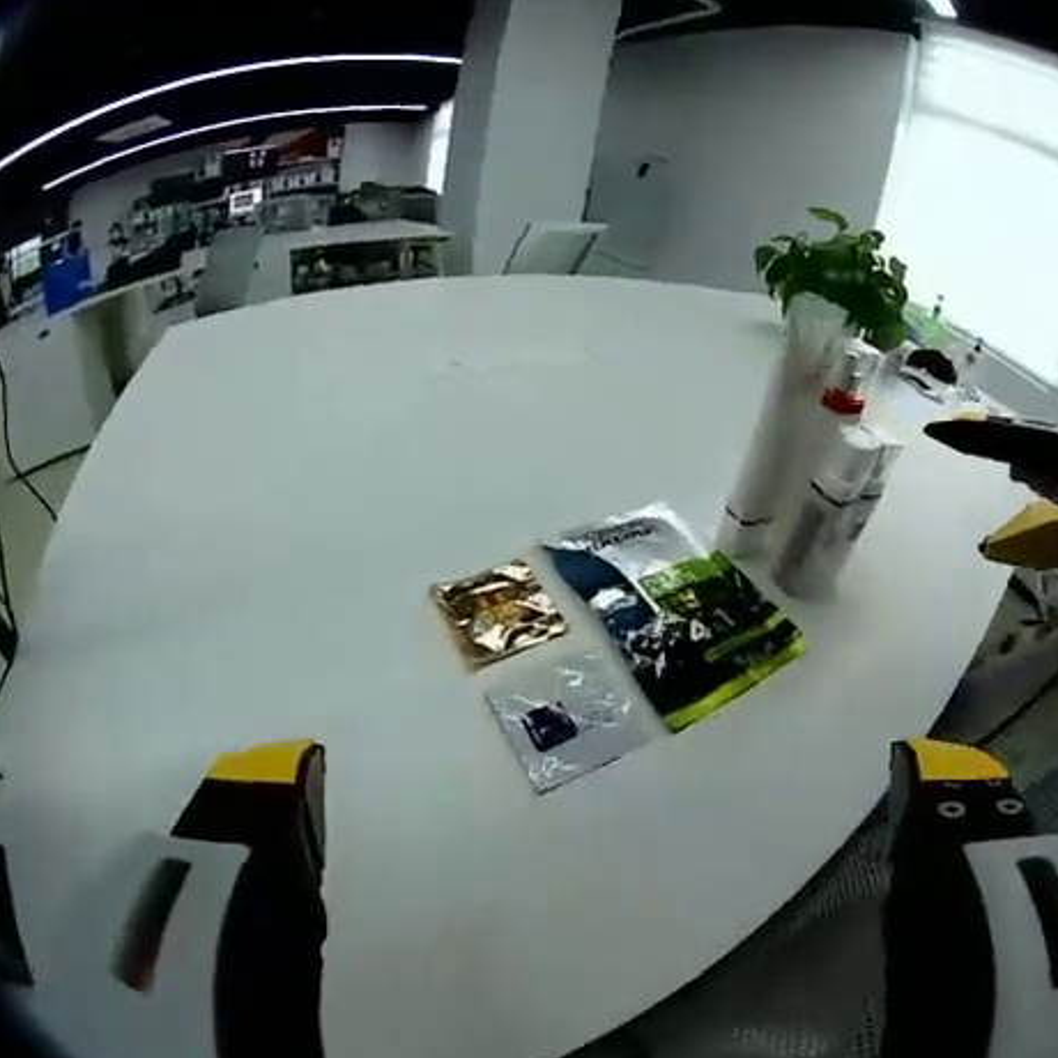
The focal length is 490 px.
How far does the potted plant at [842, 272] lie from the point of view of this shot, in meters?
0.82 m.
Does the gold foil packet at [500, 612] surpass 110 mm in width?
No.
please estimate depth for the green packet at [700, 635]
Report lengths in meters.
0.28 m.
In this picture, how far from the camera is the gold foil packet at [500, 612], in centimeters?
28 cm.
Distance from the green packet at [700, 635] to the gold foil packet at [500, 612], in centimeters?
12 cm.
